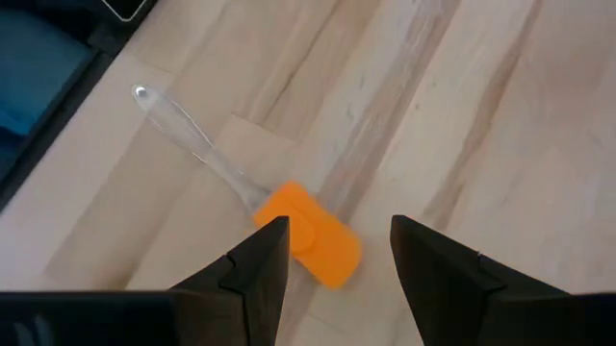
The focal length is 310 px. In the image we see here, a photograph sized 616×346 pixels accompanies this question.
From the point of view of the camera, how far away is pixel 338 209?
0.572 feet

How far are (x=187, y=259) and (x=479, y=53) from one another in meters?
0.21

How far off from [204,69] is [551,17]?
222mm

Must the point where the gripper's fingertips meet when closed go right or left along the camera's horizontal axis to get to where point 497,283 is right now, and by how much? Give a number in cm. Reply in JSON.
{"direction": "right", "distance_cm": 2.6}

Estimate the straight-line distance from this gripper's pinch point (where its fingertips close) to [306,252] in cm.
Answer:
5.9

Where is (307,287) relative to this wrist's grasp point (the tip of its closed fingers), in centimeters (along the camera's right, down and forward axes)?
(-1.1, 4.1, 5.7)

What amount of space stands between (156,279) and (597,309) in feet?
0.60

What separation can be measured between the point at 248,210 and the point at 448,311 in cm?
12.6

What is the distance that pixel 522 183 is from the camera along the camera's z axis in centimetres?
17.2

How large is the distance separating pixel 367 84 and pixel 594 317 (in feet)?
0.56

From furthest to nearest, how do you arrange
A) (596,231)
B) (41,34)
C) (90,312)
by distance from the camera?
1. (41,34)
2. (596,231)
3. (90,312)

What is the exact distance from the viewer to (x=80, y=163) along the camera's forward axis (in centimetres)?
19.0

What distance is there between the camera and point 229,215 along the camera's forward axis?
0.18m

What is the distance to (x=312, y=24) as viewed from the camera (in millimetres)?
202

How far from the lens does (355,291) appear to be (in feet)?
0.54

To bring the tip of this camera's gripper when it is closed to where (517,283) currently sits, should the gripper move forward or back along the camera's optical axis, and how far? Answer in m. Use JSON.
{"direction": "back", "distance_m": 0.049}

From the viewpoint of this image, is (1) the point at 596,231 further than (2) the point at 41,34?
No

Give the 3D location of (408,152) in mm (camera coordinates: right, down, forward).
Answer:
(57, -14, 179)

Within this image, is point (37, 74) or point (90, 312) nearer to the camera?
point (90, 312)

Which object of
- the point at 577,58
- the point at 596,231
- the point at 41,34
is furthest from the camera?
the point at 41,34

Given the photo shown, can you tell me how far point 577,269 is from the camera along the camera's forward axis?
161 millimetres

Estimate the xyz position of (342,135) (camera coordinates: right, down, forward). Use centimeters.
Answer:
(2.0, -2.4, 18.4)

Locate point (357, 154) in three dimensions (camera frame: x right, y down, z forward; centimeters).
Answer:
(2.8, -1.3, 18.1)

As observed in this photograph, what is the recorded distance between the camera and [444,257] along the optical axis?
0.07 metres

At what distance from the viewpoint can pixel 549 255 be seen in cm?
16.3

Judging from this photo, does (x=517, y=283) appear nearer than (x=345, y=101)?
Yes

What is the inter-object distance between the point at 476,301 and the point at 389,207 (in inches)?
4.46
